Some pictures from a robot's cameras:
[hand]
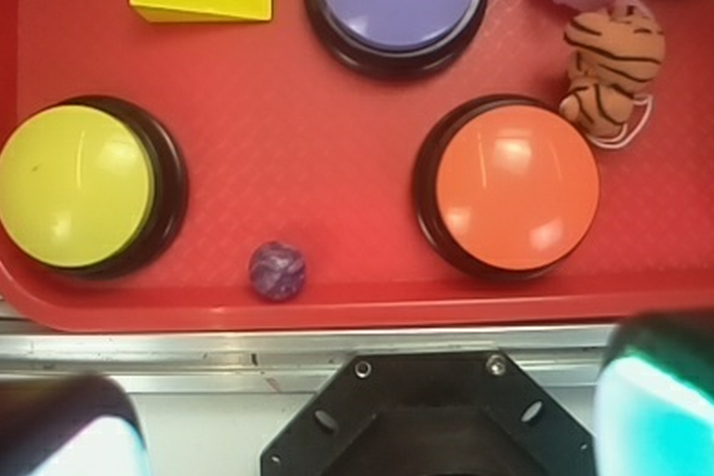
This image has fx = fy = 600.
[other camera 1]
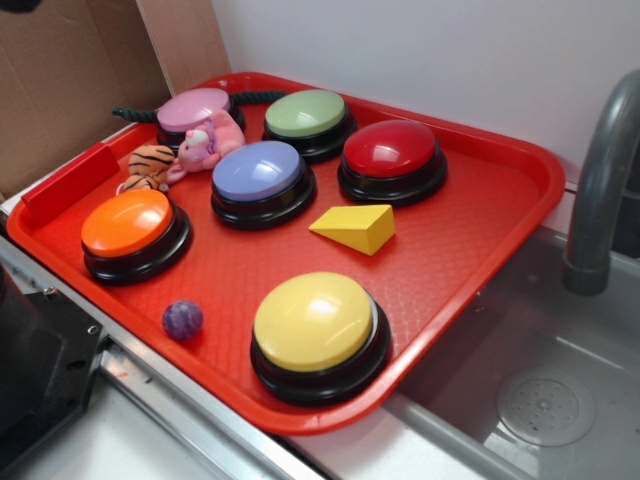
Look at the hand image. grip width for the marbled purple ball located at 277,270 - 0.024 m
